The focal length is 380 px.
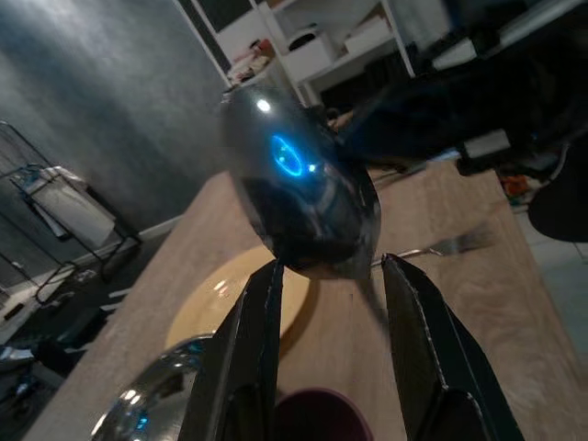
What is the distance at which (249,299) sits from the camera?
0.085 meters

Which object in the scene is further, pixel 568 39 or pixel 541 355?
pixel 541 355

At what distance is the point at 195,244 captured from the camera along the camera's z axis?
70.9 cm

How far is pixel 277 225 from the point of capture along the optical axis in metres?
0.121

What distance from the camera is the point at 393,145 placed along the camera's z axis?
13.2 cm

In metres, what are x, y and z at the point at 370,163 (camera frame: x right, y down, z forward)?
(0.028, -0.022, 0.143)

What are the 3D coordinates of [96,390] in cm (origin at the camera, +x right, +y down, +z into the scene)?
(-27.2, 23.2, 50.5)

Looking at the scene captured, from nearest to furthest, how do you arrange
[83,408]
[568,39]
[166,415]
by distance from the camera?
1. [568,39]
2. [166,415]
3. [83,408]

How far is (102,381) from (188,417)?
55.0 cm

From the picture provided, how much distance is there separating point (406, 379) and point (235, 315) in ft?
0.132

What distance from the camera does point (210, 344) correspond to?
7.6 cm

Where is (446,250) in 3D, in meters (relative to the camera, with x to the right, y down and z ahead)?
(0.146, 0.030, 0.364)

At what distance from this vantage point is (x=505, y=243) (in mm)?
336

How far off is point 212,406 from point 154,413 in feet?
1.068

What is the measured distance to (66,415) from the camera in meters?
0.497

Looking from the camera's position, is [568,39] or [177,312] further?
[177,312]

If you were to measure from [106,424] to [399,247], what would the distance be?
329mm

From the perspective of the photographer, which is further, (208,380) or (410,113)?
(410,113)

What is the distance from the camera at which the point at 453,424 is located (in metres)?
0.066

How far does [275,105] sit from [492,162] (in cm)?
9.3

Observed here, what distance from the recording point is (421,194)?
1.492 feet

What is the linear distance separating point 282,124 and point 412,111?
1.83 inches

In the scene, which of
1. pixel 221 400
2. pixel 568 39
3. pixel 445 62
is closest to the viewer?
pixel 221 400
